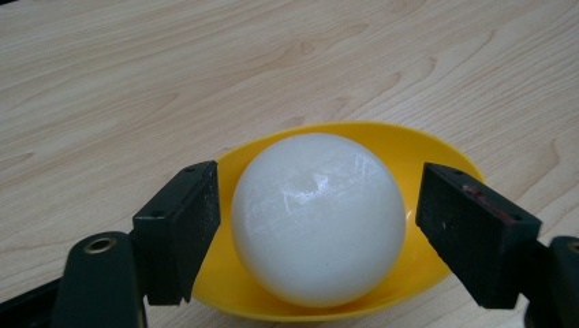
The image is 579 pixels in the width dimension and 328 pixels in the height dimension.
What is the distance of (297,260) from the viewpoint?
0.313 ft

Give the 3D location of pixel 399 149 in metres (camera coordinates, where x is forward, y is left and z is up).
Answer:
(0.134, -0.050, 0.007)

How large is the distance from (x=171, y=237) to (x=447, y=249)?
74 millimetres

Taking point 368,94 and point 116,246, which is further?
point 368,94

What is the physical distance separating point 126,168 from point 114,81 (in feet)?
0.26

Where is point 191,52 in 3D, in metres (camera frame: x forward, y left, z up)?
(0.232, 0.077, 0.088)

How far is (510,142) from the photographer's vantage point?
0.626 feet

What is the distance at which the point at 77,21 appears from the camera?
0.25 m

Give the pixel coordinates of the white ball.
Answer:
(314,226)

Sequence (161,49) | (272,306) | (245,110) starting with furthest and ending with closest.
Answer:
(161,49), (245,110), (272,306)

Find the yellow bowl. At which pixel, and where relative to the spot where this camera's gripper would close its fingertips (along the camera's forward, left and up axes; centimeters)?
[408,146], offset (1.9, -4.4, 1.5)

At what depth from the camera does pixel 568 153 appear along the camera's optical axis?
18.7cm

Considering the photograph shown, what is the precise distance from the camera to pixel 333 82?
217 mm

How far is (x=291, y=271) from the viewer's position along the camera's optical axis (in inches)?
3.76

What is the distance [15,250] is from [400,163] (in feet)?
0.68

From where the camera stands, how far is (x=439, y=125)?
7.79 inches

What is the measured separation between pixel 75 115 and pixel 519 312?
0.930 feet

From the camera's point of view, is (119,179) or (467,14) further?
(467,14)

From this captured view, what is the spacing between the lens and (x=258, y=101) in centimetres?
20.9
